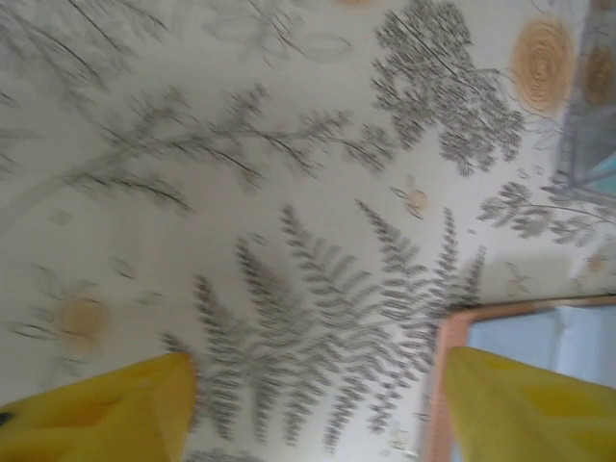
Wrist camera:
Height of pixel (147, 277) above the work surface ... 0.00 meters.
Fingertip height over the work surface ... 0.04 meters.
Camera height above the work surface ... 0.13 meters.
